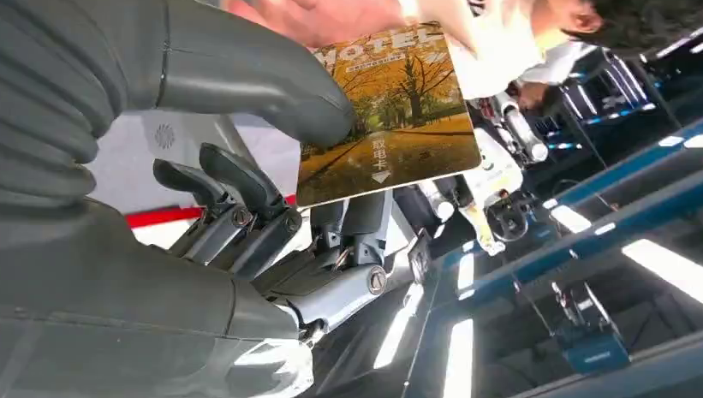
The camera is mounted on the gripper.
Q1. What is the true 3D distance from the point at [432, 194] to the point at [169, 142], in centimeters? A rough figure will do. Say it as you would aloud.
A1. One hundred thirty centimetres

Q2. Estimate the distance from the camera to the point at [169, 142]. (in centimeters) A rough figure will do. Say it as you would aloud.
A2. One hundred thirty-eight centimetres

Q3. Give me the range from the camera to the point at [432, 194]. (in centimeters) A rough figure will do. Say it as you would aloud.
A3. Two hundred centimetres

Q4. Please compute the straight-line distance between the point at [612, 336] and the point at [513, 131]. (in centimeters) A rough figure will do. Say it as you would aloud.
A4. One hundred twelve centimetres

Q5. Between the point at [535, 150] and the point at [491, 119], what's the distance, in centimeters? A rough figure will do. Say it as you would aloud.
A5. Twenty-eight centimetres

